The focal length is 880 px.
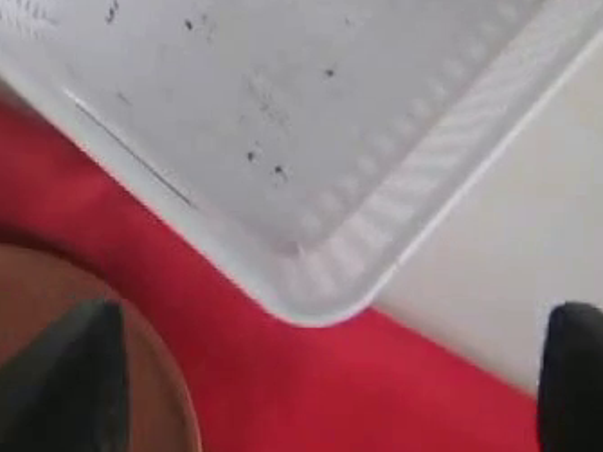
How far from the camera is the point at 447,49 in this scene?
311 millimetres

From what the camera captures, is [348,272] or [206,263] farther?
[206,263]

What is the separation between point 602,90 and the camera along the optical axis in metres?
0.319

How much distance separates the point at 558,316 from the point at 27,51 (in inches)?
8.08

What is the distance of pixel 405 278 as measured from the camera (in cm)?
31.5

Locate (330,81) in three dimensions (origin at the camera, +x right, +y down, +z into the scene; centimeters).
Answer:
(1.0, -5.1, 30.9)

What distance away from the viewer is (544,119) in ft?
1.044

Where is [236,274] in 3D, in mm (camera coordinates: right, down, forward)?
(-16, 12, 224)

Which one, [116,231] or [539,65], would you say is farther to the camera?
[116,231]

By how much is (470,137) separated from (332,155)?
0.227 feet

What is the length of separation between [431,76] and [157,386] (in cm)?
14.0

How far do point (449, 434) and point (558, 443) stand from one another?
0.198 meters

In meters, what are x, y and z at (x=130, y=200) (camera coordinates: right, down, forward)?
(-0.057, -0.009, 0.297)

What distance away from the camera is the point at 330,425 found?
307mm

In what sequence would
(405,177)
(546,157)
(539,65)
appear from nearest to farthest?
(539,65) → (405,177) → (546,157)

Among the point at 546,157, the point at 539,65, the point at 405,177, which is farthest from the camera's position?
the point at 546,157

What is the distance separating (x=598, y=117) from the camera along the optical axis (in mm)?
319

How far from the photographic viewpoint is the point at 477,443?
0.307 metres

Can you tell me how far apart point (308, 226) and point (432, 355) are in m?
0.060

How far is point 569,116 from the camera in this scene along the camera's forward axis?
1.045 feet

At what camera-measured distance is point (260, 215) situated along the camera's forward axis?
308 millimetres

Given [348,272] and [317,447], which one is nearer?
[348,272]

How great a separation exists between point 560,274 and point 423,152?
7.0 cm
